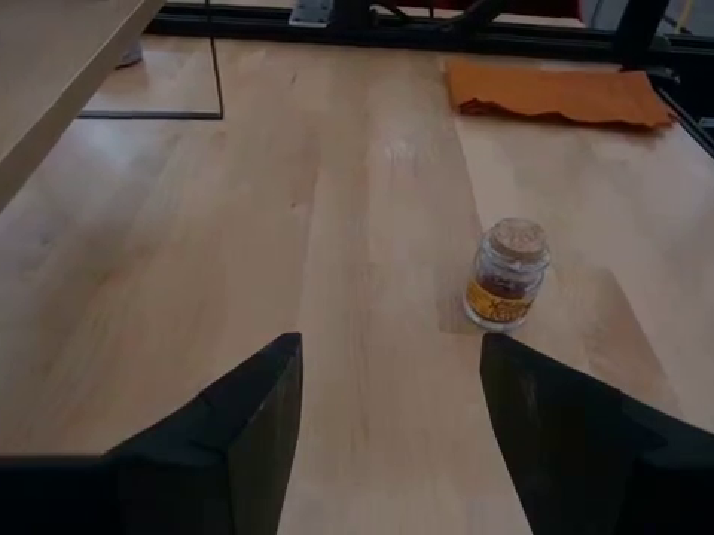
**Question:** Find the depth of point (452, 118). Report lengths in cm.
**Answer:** Roughly 50.7 centimeters.

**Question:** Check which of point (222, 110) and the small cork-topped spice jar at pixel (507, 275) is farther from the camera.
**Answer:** Probably point (222, 110).

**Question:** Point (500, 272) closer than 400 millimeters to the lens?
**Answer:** yes

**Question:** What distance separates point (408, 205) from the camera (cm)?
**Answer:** Maybe 39.3 centimeters.

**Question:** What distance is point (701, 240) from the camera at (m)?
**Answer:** About 0.384 meters.

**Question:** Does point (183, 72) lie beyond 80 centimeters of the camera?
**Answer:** no

